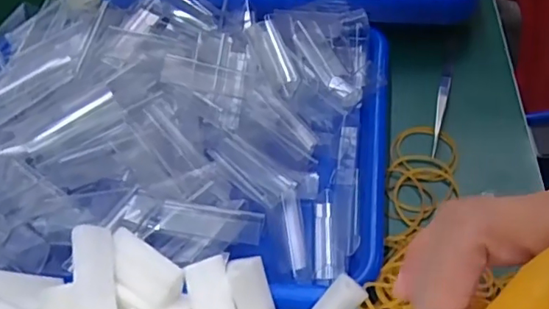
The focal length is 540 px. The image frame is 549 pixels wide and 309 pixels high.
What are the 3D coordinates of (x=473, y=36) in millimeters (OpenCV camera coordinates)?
(177, -105, 453)

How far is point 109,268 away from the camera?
0.29 m

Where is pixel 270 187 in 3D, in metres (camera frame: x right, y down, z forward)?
(-0.001, 0.020, 0.362)

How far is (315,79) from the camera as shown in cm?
38.4

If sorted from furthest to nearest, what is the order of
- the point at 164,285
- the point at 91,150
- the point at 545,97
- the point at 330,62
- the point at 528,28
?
the point at 545,97 > the point at 528,28 > the point at 330,62 > the point at 91,150 > the point at 164,285

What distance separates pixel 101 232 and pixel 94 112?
0.08 meters

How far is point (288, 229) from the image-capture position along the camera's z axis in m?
0.36

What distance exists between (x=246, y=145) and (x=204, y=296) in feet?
0.34

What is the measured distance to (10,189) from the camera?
36.2 centimetres

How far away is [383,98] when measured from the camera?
391 mm

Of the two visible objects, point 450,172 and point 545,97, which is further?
point 545,97

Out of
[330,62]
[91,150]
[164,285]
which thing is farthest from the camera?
[330,62]

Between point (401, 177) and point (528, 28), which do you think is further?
point (528, 28)

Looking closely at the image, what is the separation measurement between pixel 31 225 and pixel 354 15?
0.28 meters

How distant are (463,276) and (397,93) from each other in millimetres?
331

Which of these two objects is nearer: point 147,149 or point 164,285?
point 164,285

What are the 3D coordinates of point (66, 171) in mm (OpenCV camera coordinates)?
(-120, 8, 349)

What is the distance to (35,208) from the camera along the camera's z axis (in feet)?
1.16

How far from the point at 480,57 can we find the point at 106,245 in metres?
0.33

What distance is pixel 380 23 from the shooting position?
0.45 metres

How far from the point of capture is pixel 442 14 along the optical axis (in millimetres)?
449

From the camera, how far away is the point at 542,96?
4.568 feet
